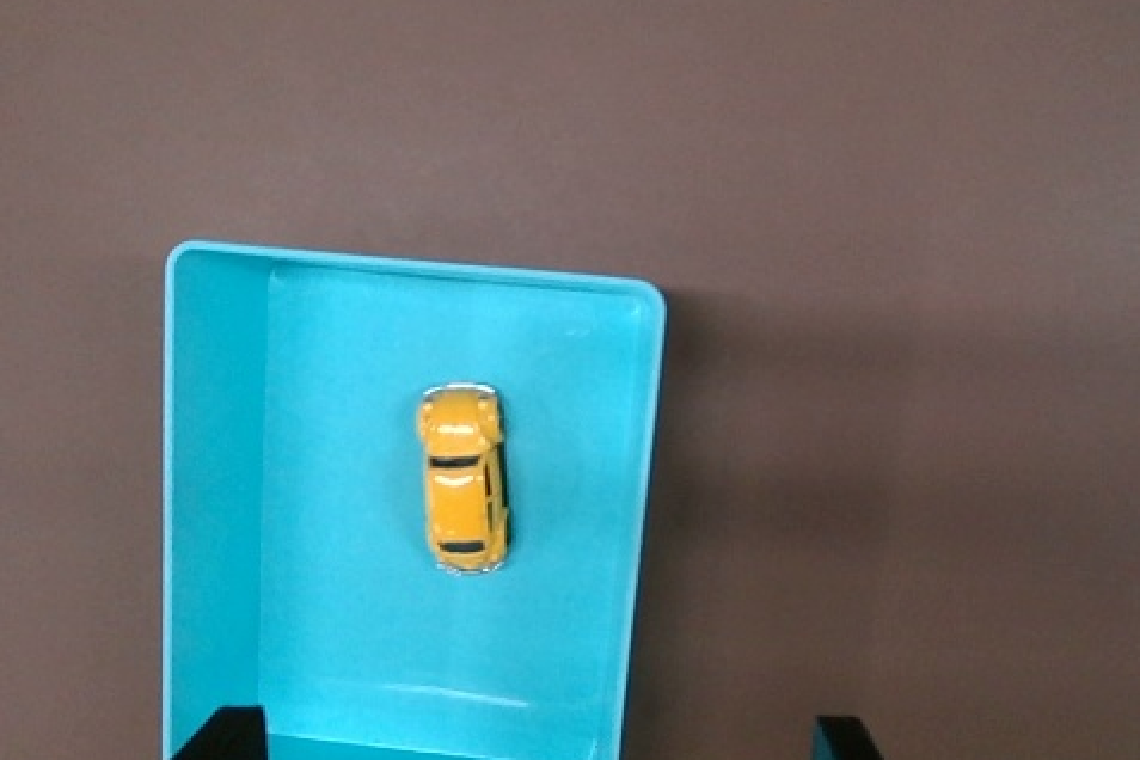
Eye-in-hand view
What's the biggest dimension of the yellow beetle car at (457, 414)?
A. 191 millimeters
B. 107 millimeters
B.
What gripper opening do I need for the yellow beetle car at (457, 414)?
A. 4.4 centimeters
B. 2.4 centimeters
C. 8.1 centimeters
A.
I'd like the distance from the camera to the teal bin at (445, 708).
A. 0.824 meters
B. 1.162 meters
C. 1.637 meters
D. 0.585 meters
D.
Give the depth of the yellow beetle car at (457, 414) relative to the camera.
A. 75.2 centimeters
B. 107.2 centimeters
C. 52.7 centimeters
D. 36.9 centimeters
C.
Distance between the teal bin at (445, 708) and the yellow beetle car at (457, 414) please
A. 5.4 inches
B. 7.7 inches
B.
